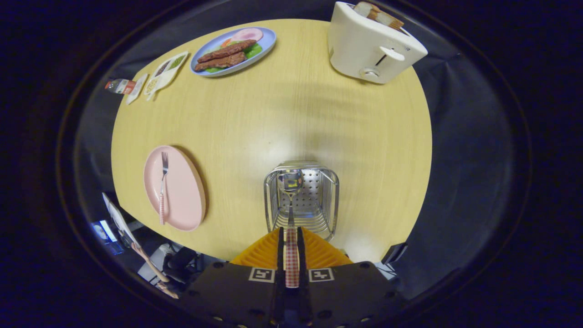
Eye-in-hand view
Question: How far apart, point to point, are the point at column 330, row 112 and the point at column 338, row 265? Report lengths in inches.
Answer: About 9.8 inches apart.

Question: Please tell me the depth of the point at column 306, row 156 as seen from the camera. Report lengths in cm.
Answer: Roughly 25.0 centimeters from the viewpoint.

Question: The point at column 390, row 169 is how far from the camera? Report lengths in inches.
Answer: 9.8 inches from the camera.

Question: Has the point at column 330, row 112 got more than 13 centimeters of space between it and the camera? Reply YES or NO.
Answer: YES

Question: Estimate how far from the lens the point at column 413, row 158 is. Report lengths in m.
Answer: Somewhere near 0.242 meters.

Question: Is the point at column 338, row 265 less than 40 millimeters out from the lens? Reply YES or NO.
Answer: NO

